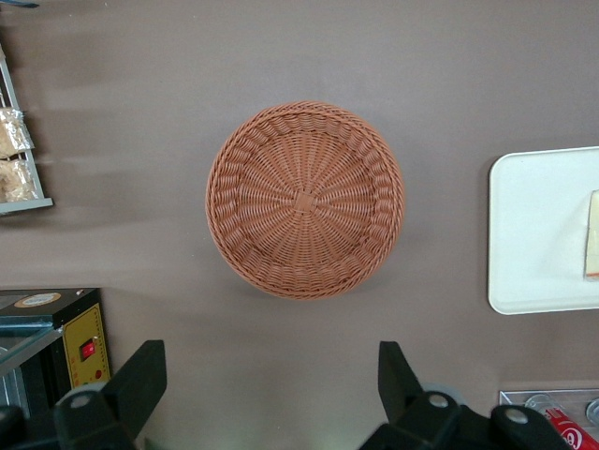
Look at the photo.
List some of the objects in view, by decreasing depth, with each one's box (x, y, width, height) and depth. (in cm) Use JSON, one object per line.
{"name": "white tray", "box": [489, 147, 110, 167], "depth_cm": 57.6}
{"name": "round wicker basket", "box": [206, 101, 198, 199], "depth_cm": 57.5}
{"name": "packaged bread", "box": [0, 159, 38, 43], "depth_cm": 55.6}
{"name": "red soda can", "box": [525, 394, 74, 56], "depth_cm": 55.5}
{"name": "black yellow toaster oven", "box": [0, 289, 110, 128], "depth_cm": 51.8}

